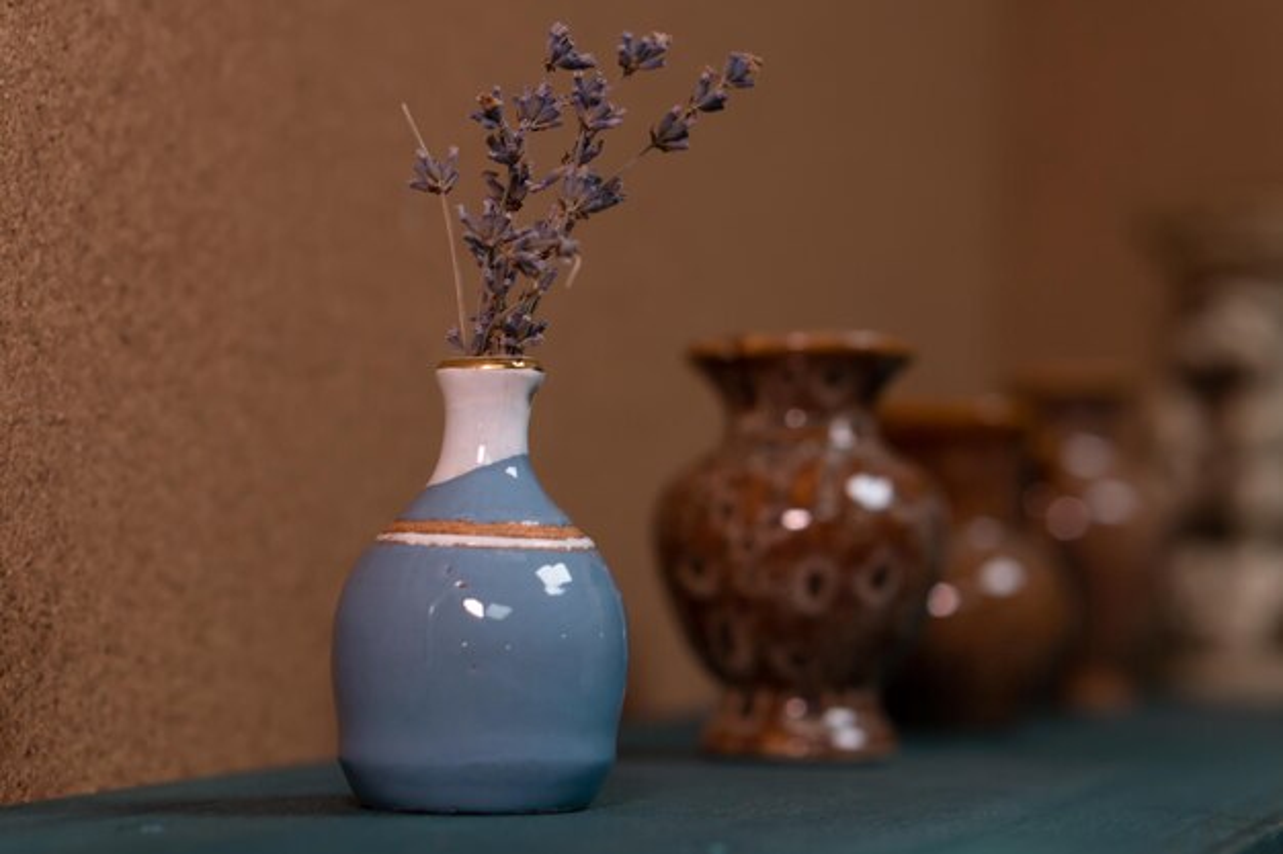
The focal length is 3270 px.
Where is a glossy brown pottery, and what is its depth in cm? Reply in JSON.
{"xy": [800, 545], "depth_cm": 93.3}
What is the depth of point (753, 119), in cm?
121.4
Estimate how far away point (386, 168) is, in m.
0.957
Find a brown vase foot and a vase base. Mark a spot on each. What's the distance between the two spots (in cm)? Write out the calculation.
Brown vase foot: pixel (800, 726), depth: about 94.2 cm
Vase base: pixel (476, 787), depth: about 74.7 cm
Gap in the image plane: about 8.4 cm
Depth gap = 94.2 - 74.7 = 19.5 cm
Distance = sqrt(gap in the image plane^2 + depth gap^2) = sqrt(8.4^2 + 19.5^2) = 21.2 cm
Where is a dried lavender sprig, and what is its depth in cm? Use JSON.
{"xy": [572, 179], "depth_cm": 76.7}
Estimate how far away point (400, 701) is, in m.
0.744
